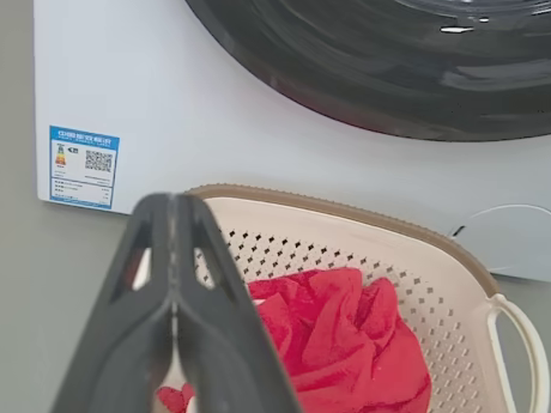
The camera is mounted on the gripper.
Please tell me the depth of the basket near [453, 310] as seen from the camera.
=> About 56.1cm.
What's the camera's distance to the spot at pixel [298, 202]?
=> Its depth is about 54.2cm.
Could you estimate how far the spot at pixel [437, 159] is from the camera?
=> Estimated at 57.6cm.
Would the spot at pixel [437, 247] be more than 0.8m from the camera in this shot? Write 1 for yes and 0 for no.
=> 0
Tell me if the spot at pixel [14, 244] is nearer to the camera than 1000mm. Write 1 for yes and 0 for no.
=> 1
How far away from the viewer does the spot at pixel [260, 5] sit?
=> The depth is 41.6cm.
